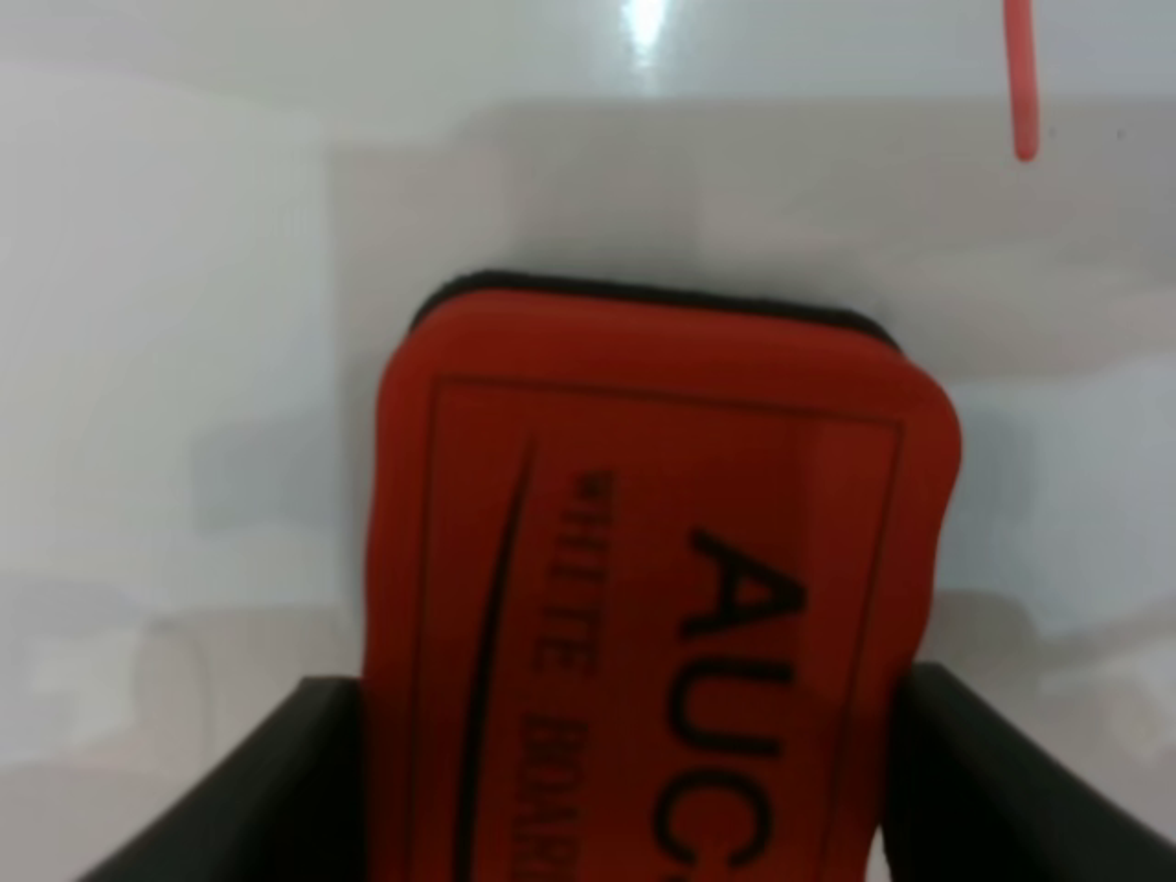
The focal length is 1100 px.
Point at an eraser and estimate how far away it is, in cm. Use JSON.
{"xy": [662, 609], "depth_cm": 10.9}
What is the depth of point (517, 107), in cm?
11.9
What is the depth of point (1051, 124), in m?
0.12
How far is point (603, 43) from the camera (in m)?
0.12
